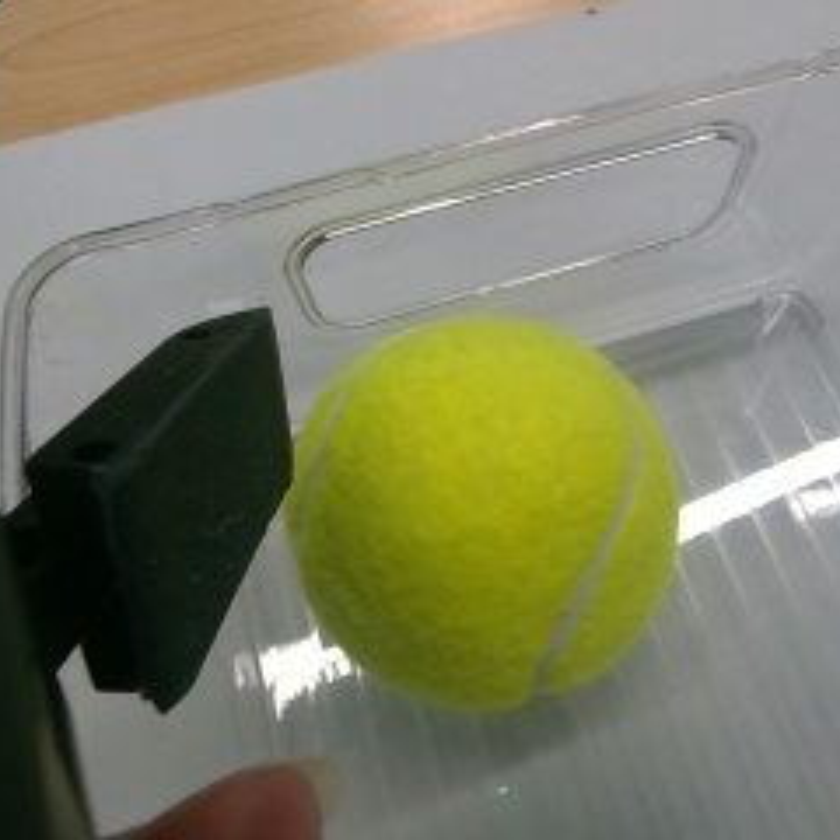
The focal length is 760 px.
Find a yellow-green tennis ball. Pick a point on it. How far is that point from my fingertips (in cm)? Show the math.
Where the fingertips would meet: pixel (569, 387), depth ~ 10.8 cm
Yellow-green tennis ball: pixel (484, 509), depth ~ 11.1 cm
Ahead = object depth - fingertip depth = 11.1 - 10.8 = 0.3 cm
Right of the fingertips ~ -1.2 cm
Down from the fingertips ~ 1.8 cm
Distance = sqrt(ahead**2 + right**2 + down**2) = sqrt(0.3**2 + (-1.2)**2 + 1.8**2) = 2.2 cm
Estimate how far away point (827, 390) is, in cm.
18.6
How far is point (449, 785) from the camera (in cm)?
14.9
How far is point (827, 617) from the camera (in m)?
0.163
